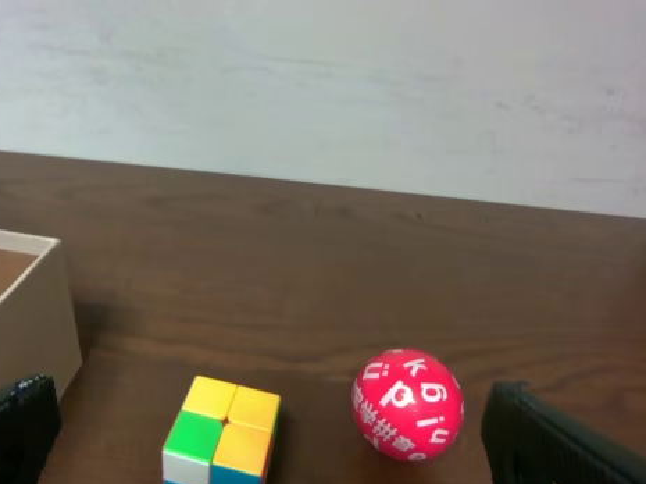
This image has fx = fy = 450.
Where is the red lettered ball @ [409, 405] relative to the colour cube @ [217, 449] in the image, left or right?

right

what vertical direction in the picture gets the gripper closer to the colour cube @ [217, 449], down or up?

down

